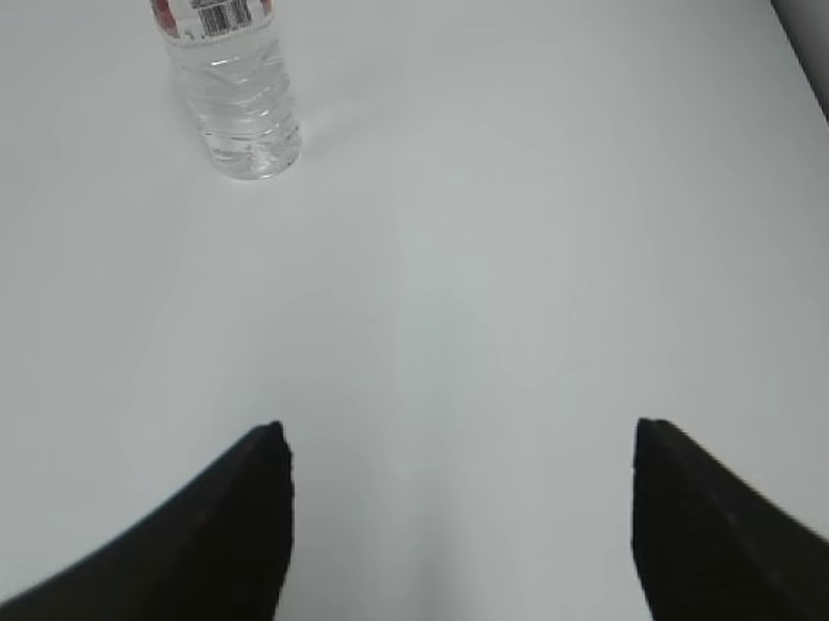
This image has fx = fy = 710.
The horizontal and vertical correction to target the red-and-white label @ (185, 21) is 13.5 cm to the left and 6.2 cm up.
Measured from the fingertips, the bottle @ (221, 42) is 33.7 cm away.
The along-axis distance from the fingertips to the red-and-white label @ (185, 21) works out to 30.3 cm.
